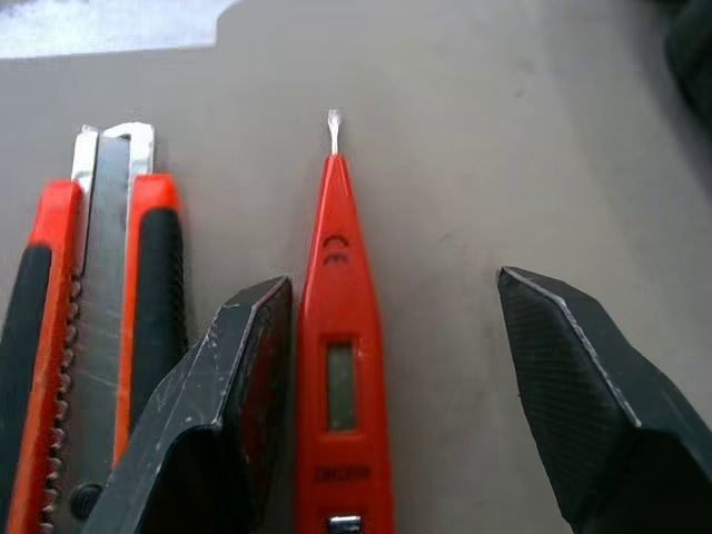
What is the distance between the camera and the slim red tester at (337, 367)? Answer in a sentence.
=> The slim red tester at (337, 367) has a depth from the camera of 8.2 cm.
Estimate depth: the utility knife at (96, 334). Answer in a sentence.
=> The distance between the lens and the utility knife at (96, 334) is 9.1 cm.
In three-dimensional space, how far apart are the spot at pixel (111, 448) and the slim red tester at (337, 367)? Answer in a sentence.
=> The distance from the spot at pixel (111, 448) to the slim red tester at (337, 367) is 4.5 cm.
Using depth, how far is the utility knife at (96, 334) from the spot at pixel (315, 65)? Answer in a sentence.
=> The segment joining the utility knife at (96, 334) and the spot at pixel (315, 65) has a length of 9.4 cm.
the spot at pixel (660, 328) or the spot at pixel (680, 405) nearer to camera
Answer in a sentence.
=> Out of the spot at pixel (660, 328) and the spot at pixel (680, 405), closest to the camera is the spot at pixel (680, 405).
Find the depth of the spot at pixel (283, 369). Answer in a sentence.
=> Looking through the camera, the spot at pixel (283, 369) is about 9.2 cm away.
